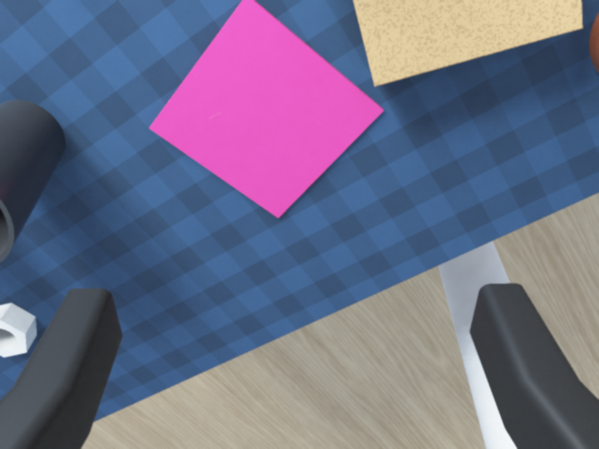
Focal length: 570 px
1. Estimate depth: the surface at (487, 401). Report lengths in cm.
62.6
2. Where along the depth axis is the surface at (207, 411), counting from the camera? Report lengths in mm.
1749
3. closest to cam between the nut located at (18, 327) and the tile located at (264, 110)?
tile
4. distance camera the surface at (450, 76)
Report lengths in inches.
13.7
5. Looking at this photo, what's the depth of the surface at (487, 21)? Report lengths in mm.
293
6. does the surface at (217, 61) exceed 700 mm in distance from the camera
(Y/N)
N.
